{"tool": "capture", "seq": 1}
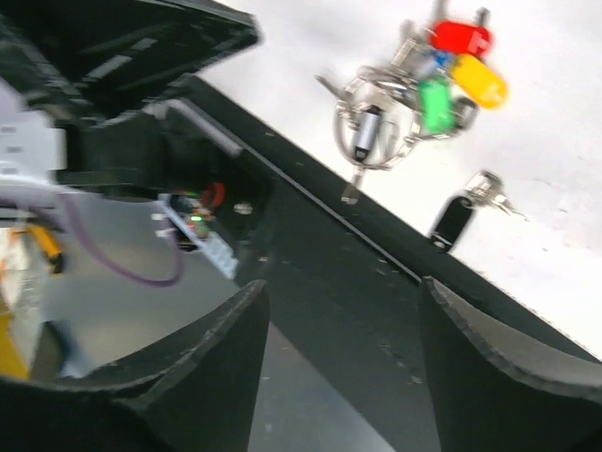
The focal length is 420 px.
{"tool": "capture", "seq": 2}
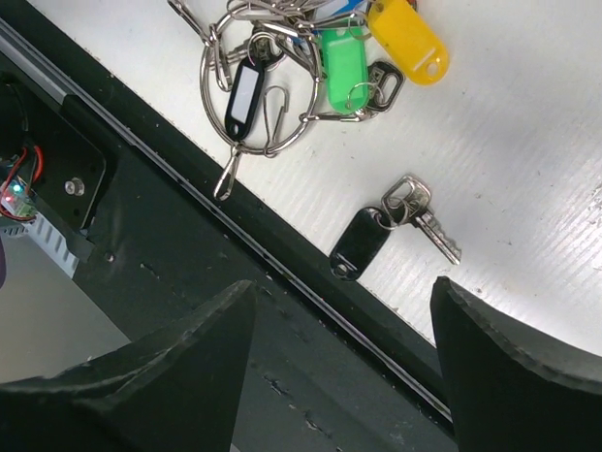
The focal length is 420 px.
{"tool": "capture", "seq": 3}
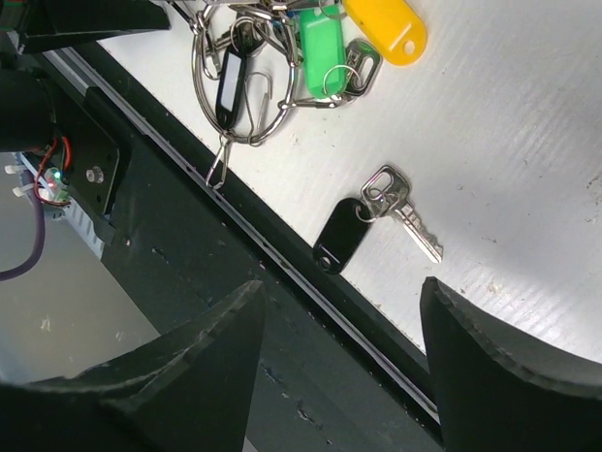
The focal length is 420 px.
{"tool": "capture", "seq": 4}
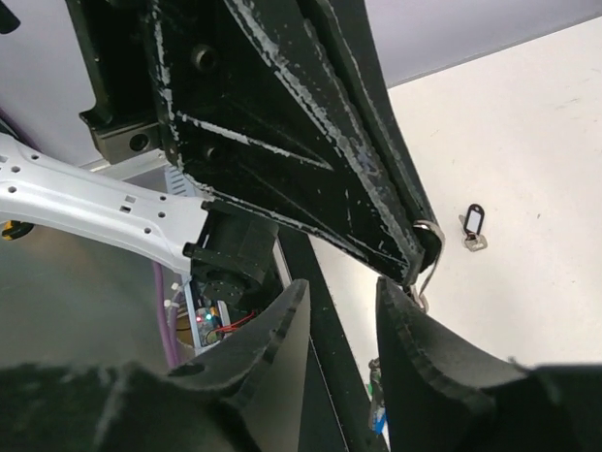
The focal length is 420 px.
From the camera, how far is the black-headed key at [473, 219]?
Approximately 50.9 cm.

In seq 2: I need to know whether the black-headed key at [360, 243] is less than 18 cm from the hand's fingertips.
Yes.

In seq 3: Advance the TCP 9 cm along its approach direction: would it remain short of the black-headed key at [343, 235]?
No.

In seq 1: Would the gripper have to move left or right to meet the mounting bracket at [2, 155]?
Left.

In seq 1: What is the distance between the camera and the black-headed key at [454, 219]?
Approximately 31.8 cm.

